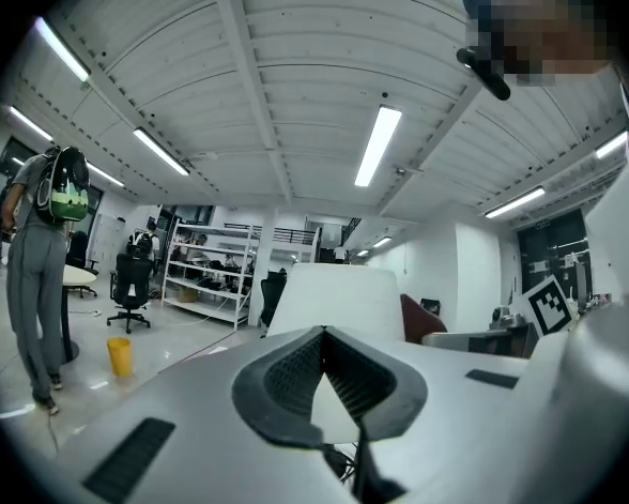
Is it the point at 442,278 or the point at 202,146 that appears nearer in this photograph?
the point at 202,146

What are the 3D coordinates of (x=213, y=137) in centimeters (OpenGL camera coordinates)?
(-148.9, 166.6, -185.0)

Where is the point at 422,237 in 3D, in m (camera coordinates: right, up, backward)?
(2.493, 0.346, -3.314)

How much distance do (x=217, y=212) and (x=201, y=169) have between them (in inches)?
126.99

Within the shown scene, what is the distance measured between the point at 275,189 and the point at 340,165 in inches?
61.06

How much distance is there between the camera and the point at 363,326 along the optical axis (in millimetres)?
140

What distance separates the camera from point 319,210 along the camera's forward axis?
133.55 inches

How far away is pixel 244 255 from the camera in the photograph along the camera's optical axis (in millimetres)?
2764

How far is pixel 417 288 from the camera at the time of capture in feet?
10.679

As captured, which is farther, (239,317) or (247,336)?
(239,317)

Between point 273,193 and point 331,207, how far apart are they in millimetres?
1302

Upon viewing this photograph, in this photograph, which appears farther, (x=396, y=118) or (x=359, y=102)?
(x=359, y=102)

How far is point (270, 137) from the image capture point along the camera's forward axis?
1.710m

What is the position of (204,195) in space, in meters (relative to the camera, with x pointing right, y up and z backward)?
(-2.736, 1.404, -3.482)

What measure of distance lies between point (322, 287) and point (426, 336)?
13.9 centimetres

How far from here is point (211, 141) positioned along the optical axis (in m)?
1.926

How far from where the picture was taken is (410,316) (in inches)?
6.80

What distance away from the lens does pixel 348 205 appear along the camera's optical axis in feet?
11.101

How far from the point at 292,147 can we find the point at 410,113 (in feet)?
5.070

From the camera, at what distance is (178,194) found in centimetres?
340.8

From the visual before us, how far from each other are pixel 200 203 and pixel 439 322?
474.2 centimetres

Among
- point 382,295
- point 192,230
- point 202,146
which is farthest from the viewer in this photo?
point 192,230

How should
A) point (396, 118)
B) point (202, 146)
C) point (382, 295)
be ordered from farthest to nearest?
1. point (202, 146)
2. point (396, 118)
3. point (382, 295)
